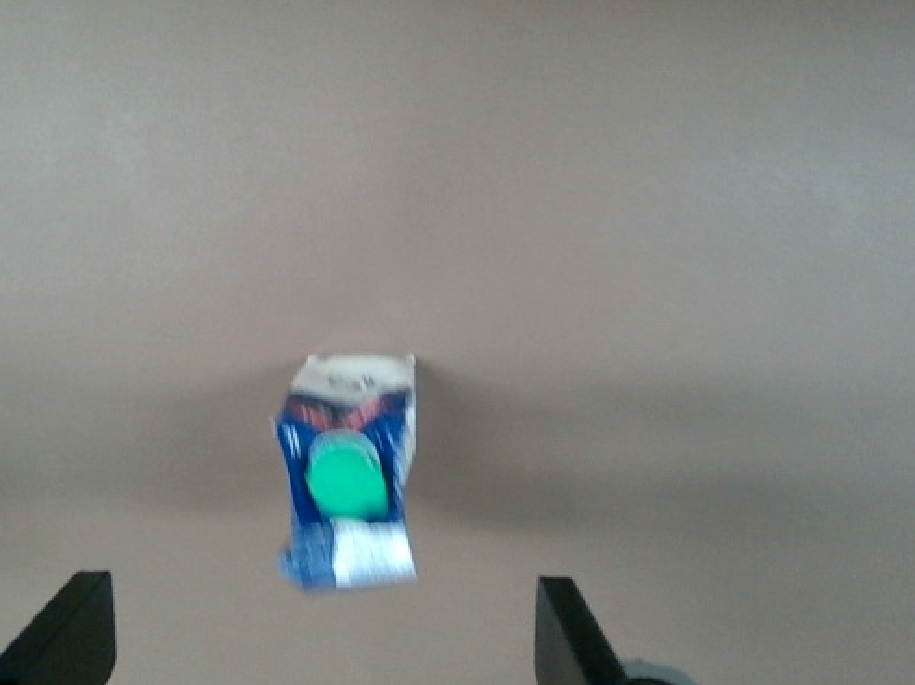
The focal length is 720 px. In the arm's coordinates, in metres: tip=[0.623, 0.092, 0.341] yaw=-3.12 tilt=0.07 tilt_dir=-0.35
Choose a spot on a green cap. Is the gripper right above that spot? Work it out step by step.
Green cap: pixel (347, 487)
Where the gripper would land: (372, 442)
Error right in the image ≈ -0.010 m
Error up in the image ≈ -0.019 m
Image right, in the arm's axes = (cos(yaw), sin(yaw)) = (cos(-3.12), sin(-3.12)) = (-1.000, -0.022)
Image up, in the arm's axes = (-sin(yaw), cos(yaw)) = (0.022, -1.000)
Move = error right × image right + error up × image up = -0.010 × (-1.000, -0.022) + (-0.019) × (0.022, -1.000) = (0.010, 0.019) m
Goal = tip + move = (0.623, 0.092) + (0.010, 0.019) = (0.633, 0.111) m
Length of the move = √(0.010² + 0.019²) = 0.021 m
Lined up (within 0.02 m)? 0.021 ≥ 0.02, so no
